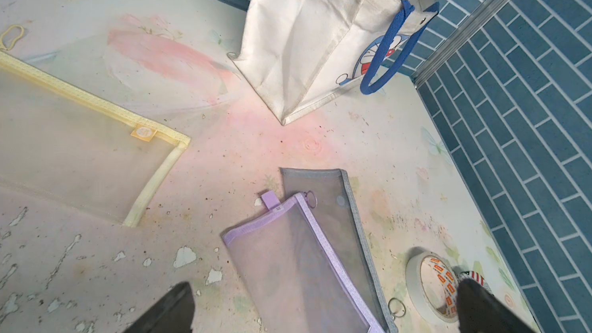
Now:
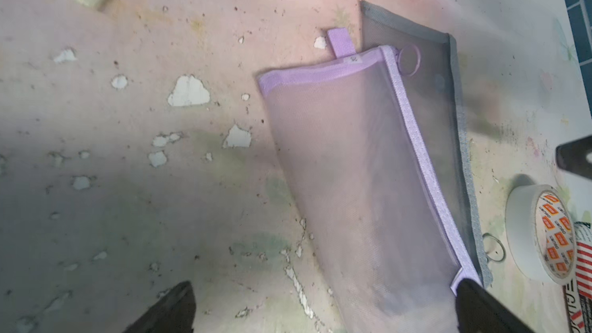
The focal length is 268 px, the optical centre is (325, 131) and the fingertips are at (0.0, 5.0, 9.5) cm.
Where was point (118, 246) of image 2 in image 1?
out of view
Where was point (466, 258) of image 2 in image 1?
[372, 319]
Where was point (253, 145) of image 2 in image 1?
[223, 278]
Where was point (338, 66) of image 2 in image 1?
[270, 214]
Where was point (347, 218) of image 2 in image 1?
[288, 310]
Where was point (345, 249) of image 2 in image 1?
[289, 332]
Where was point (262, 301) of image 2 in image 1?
out of view
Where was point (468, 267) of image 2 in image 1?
[375, 325]
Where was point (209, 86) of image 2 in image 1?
[195, 249]
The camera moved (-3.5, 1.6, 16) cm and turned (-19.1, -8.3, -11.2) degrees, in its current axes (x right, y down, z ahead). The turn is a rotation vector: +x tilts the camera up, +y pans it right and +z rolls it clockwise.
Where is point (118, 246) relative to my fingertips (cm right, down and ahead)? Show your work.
In image 1: out of view, so can't triangulate
Depth ≈ 12.3 cm
Right of the camera ≈ -9.5 cm
Down from the camera ≈ 4.9 cm
Offset = (right, down, depth) - fingertips = (-9.5, 4.9, 12.3) - (0.0, 5.0, 9.5) = (-9.5, -0.1, 2.8) cm
Between the fingers? no
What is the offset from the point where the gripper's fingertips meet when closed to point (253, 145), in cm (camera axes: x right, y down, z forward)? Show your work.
In image 1: (223, 278)
Lens distortion: small, but non-square pixels can throw off triangulation
Depth ≈ 16.2 cm
Right of the camera = (x - centre x) · depth / focal length = (253 - 325) · 16.2 / 268 = -4.4 cm
Down from the camera = (y - centre y) · depth / focal length = (145 - 131) · 16.2 / 268 = 0.8 cm
Offset = (right, down, depth) - fingertips = (-4.4, 0.8, 16.2) - (0.0, 5.0, 9.5) = (-4.4, -4.2, 6.7) cm
Between the fingers? no
